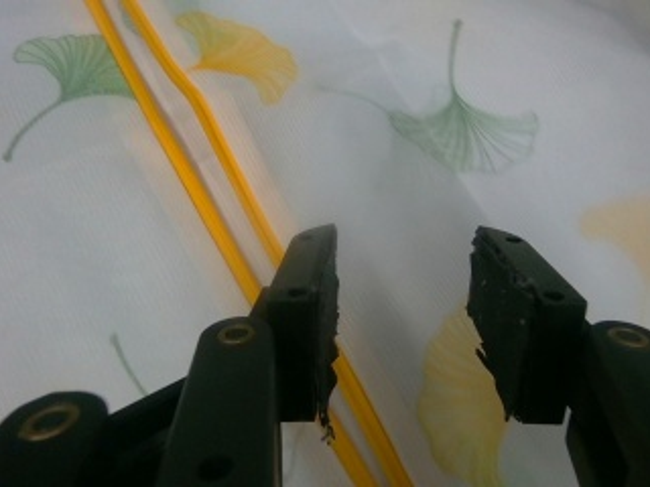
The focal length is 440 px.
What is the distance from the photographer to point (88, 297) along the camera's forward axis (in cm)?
14.1

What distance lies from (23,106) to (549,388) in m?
0.185

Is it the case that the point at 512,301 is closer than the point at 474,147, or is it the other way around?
the point at 512,301

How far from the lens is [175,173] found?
15.5 centimetres

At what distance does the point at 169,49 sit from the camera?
0.171 m

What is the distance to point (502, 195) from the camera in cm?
15.3

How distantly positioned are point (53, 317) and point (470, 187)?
0.141 meters

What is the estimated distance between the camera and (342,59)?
17.1 centimetres

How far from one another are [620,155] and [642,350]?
0.126 meters

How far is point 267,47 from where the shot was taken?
0.172 metres

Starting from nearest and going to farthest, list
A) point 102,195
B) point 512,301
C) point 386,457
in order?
1. point 512,301
2. point 386,457
3. point 102,195

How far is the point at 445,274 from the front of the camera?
0.472 feet

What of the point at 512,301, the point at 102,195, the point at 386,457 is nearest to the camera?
the point at 512,301

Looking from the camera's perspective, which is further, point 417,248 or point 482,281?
point 417,248

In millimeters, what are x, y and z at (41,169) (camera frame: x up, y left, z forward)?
(25, 94, 155)

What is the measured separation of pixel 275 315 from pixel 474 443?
0.285 ft

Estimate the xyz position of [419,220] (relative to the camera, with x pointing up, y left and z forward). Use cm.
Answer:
(0.8, -3.3, 15.0)

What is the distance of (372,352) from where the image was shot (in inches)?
5.34

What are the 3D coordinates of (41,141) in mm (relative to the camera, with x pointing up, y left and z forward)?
(35, 96, 158)

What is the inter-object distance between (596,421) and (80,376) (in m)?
0.133

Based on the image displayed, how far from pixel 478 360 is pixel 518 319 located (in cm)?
6.5

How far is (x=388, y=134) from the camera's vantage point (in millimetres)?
161
